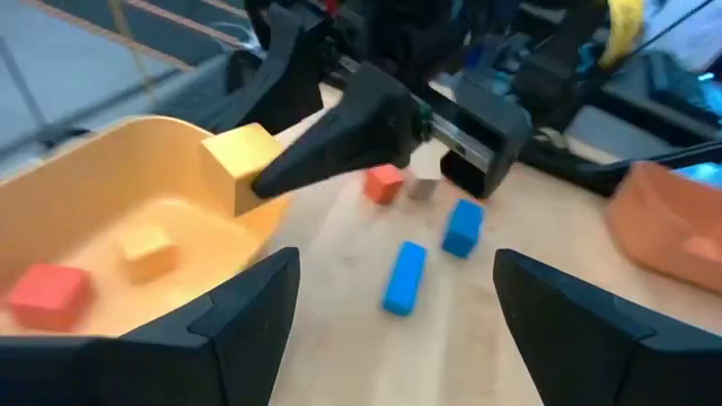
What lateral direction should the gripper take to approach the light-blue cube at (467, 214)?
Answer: Right
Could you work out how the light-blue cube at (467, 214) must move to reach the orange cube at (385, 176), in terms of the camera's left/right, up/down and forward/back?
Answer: 3.5 inches left, then 1.7 inches up, then 0.3 inches forward
